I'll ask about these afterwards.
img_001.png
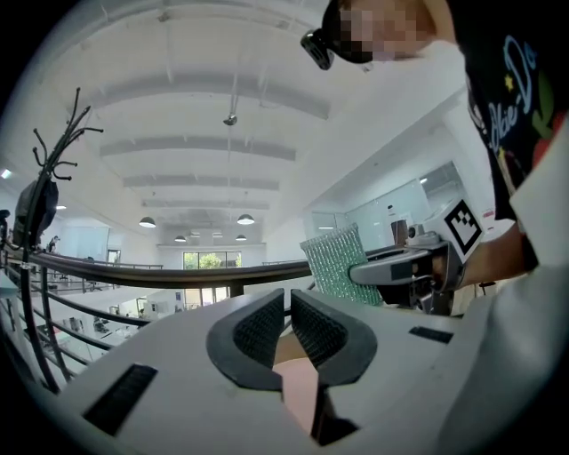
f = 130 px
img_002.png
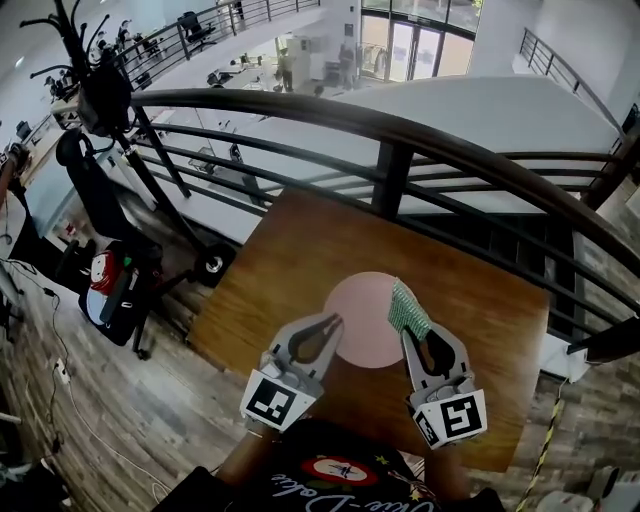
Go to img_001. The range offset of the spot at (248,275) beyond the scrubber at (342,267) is 37 centimeters.
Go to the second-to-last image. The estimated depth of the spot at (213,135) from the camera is 247 centimeters.
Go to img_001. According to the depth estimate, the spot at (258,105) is 194 centimeters from the camera.
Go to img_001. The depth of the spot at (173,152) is 243 centimeters.
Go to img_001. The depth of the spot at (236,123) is 230 centimeters.
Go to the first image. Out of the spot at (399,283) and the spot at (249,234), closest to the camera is the spot at (399,283).
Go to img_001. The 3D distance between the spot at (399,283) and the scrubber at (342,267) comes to 7 centimeters.
